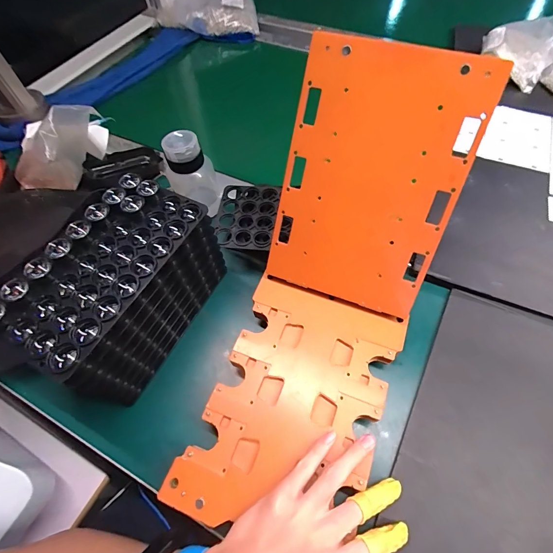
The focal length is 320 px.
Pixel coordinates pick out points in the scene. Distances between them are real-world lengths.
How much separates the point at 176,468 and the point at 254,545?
0.091m

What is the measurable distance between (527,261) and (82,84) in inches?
32.50

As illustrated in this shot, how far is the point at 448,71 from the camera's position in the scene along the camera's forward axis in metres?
0.251

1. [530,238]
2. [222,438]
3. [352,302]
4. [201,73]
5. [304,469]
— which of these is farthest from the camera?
[201,73]

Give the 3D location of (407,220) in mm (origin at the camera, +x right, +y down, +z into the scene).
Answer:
(124, -53, 300)

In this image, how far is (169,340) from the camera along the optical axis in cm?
37.1

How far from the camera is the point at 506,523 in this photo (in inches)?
10.52

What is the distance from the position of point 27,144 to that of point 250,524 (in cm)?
48.1

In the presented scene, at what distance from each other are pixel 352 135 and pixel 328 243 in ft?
0.346

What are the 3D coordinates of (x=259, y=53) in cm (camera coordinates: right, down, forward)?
(-4.0, -53.3, 76.0)

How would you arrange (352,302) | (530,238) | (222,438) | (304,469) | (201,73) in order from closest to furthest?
(304,469)
(222,438)
(352,302)
(530,238)
(201,73)

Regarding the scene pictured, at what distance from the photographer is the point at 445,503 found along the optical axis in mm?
282

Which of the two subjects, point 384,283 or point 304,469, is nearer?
point 304,469

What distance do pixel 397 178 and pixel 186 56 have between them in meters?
0.679

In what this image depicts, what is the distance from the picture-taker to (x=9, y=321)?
0.867ft

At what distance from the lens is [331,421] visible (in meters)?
0.303

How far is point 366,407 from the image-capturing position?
0.305 metres

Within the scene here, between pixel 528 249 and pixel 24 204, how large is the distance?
26.51 inches

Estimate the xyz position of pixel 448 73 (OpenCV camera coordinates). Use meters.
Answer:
(0.138, -0.163, 0.252)

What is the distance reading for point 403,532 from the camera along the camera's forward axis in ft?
0.879

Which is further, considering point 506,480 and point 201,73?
point 201,73

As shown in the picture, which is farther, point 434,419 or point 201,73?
point 201,73

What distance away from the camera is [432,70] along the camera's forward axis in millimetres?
254
